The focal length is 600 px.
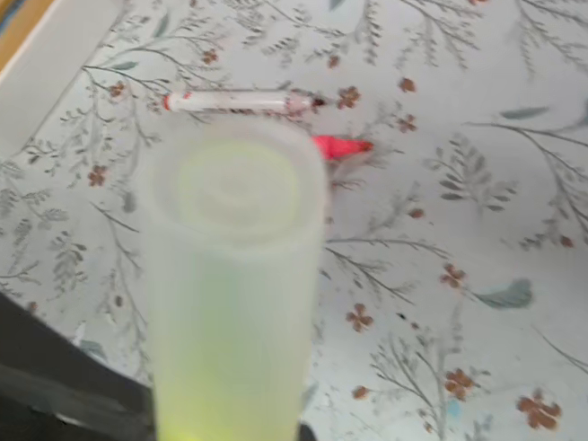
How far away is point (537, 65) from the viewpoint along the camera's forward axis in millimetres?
363

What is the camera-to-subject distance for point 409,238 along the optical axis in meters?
0.358

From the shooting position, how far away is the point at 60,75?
1.656ft

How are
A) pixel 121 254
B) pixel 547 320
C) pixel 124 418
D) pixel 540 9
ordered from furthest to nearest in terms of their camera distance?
pixel 121 254 > pixel 540 9 > pixel 547 320 > pixel 124 418

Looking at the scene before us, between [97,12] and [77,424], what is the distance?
448 millimetres

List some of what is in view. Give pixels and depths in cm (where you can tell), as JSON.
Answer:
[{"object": "white pen", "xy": [243, 101]}, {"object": "pink pen", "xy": [342, 149], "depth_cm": 38.2}, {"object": "translucent cap", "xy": [232, 262]}]

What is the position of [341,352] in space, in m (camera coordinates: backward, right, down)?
(-0.352, 0.024, 0.065)

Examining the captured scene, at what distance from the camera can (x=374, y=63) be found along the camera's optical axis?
0.405m

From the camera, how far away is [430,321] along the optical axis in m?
0.340

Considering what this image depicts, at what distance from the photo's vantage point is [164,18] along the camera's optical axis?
0.501 meters

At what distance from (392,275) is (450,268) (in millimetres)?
31

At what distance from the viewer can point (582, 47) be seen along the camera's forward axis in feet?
1.172

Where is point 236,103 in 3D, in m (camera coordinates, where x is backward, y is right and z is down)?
(-0.420, -0.042, -0.079)

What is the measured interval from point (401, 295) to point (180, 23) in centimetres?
28.5

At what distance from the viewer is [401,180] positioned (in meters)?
0.371

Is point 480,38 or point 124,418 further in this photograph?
point 480,38

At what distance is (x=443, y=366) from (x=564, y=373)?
54mm

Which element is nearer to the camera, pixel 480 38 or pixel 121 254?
pixel 480 38
